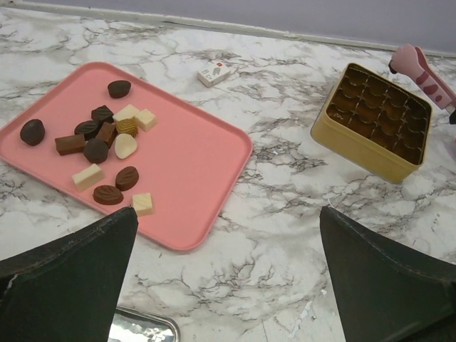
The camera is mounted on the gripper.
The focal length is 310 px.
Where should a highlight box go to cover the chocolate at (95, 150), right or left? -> left
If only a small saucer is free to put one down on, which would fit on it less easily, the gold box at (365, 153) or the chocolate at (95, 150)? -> the gold box
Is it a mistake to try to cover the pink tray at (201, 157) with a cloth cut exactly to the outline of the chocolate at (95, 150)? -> yes
